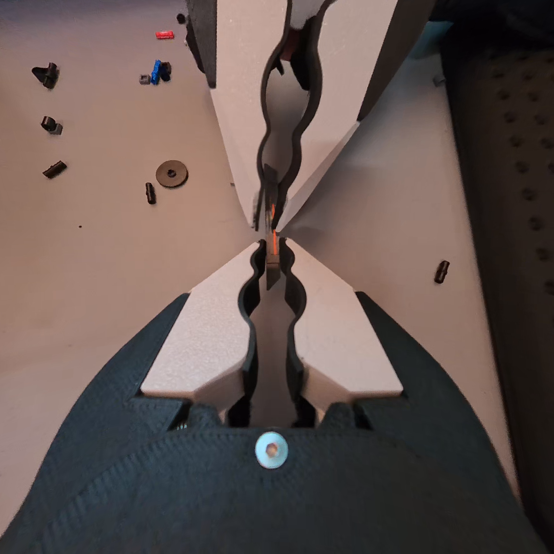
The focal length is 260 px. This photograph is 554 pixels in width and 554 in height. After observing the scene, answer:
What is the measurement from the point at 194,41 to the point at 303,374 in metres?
0.263

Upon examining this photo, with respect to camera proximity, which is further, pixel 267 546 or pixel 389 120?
pixel 389 120

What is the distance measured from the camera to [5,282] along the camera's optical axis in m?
0.177

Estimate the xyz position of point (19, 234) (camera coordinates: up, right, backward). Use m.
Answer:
(0.031, -0.187, -0.186)

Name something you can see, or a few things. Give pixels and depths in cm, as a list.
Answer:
- black perforated mat (528, 227): 17.3 cm

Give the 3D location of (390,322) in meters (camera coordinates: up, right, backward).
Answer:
(-0.014, 0.036, -0.083)

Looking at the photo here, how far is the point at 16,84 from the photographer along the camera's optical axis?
218 mm

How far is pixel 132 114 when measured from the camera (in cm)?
21.3

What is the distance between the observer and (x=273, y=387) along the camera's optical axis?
0.166m

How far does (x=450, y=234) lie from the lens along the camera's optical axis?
193mm

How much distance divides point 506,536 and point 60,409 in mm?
208

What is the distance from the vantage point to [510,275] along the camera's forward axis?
17.1 cm

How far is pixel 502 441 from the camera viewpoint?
0.161 metres

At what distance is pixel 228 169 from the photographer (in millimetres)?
202

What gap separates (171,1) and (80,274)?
0.277 meters

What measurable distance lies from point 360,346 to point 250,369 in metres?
0.032

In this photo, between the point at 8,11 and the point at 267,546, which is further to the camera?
the point at 8,11

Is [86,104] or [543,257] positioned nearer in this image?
[543,257]
